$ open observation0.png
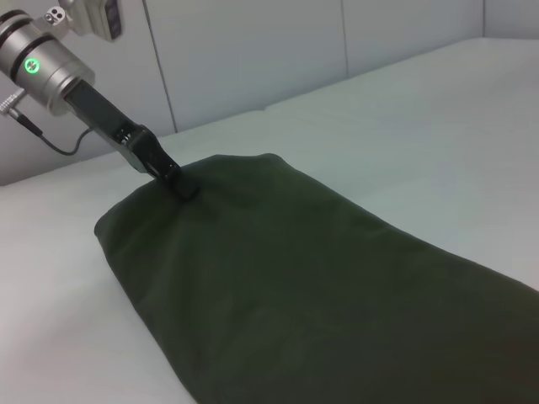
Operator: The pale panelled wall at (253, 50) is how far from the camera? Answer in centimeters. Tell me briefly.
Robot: 92.4 centimetres, roughly.
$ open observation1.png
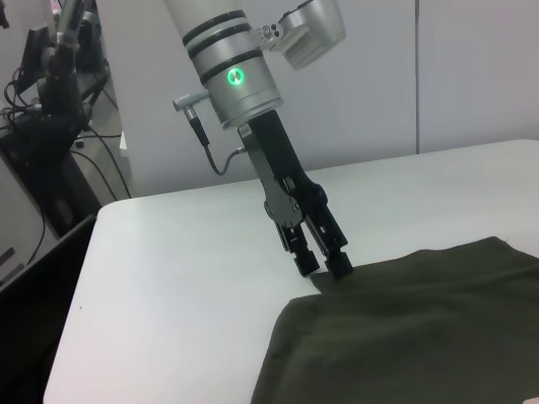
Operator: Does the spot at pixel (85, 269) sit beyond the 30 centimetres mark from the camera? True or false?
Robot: True.
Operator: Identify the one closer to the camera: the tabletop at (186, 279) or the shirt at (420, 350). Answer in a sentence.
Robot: It looks like the shirt is nearer.
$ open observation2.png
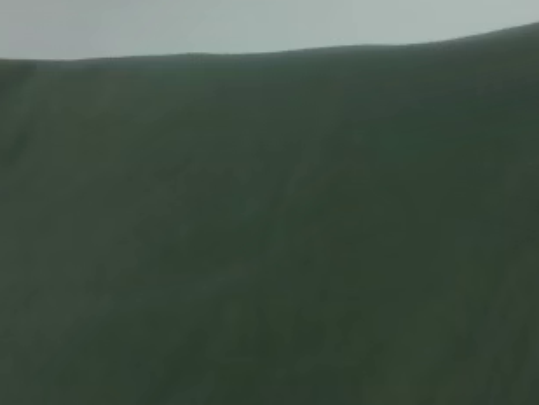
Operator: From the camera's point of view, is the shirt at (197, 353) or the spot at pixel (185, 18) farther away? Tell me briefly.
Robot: The spot at pixel (185, 18).
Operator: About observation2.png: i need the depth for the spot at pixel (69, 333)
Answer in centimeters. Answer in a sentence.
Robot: I'd estimate 31.3 centimetres.
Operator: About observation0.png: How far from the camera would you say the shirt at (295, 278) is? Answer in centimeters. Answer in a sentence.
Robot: It's about 41.7 centimetres away.
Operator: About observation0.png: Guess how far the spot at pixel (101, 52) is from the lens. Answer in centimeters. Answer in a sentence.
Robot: I'd say 80.0 centimetres.
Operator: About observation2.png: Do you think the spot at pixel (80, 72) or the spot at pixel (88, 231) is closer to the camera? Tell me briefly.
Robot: The spot at pixel (88, 231).
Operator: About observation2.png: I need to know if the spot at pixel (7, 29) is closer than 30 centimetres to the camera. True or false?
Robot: False.
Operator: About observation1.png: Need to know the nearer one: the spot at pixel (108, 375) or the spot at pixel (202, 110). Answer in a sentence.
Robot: I'd say the spot at pixel (108, 375).
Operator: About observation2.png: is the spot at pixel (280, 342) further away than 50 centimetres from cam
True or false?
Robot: False.
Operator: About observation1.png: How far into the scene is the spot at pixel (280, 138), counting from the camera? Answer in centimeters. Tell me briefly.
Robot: Close to 51.6 centimetres.
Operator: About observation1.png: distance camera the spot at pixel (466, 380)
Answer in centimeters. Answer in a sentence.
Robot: It's about 42.1 centimetres away.
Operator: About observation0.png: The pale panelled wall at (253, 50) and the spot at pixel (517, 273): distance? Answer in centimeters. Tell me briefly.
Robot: Around 67.1 centimetres.
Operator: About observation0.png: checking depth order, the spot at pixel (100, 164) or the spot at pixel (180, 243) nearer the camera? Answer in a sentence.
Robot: Pretty sure it's the spot at pixel (180, 243).
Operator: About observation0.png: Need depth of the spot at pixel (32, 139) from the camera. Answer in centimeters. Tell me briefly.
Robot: 79.4 centimetres, roughly.
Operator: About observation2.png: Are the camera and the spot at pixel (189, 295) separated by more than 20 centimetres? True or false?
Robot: True.
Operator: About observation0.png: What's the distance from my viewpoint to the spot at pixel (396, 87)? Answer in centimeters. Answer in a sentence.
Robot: It's 92.6 centimetres away.
